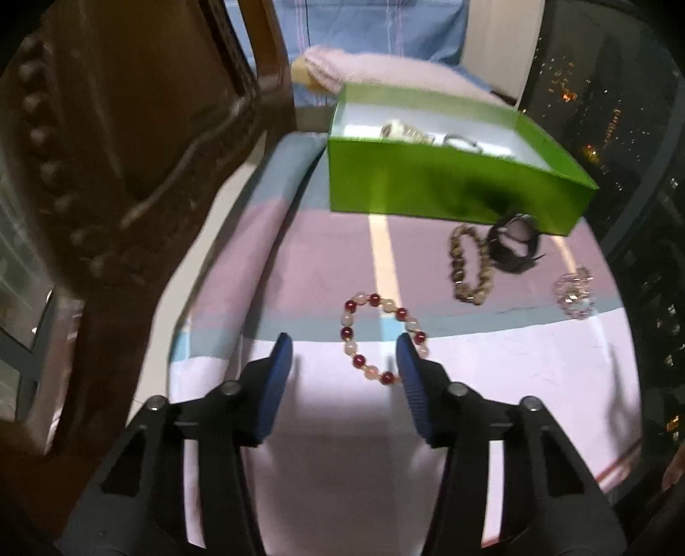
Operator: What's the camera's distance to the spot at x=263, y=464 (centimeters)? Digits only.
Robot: 11.2
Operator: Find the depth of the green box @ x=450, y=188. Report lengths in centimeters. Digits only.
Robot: 19.4
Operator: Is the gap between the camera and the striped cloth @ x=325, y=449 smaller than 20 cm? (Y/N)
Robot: Y
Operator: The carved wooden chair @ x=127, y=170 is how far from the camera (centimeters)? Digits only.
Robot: 7.7
